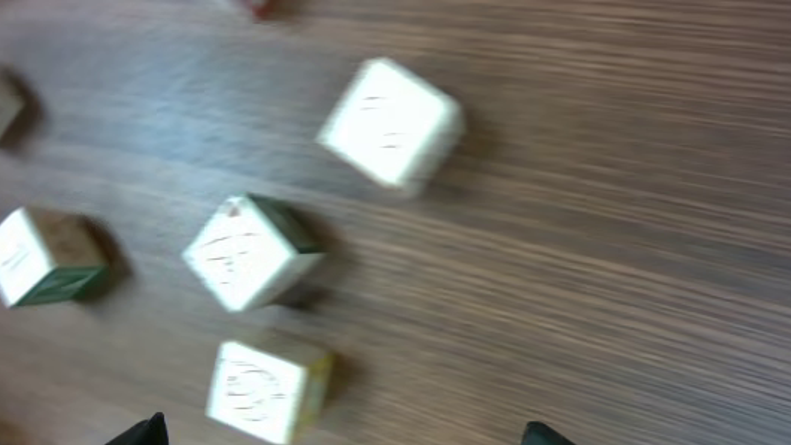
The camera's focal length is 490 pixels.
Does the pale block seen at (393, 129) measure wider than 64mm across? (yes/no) No.
